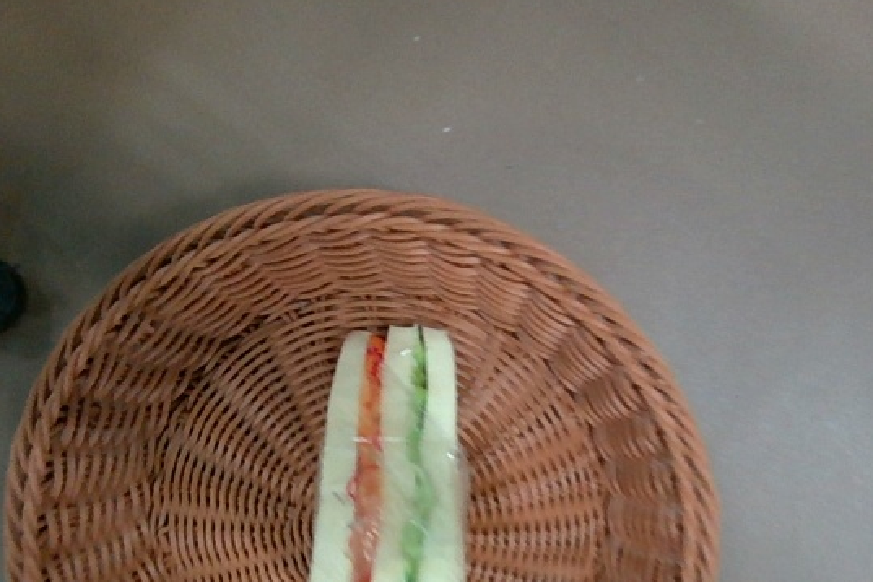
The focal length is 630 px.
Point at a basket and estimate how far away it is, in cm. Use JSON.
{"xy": [140, 470], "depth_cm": 27.9}
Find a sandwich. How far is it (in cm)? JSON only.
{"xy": [390, 512], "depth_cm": 23.2}
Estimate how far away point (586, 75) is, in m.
0.29
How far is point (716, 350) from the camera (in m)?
0.30
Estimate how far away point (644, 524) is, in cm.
27.2
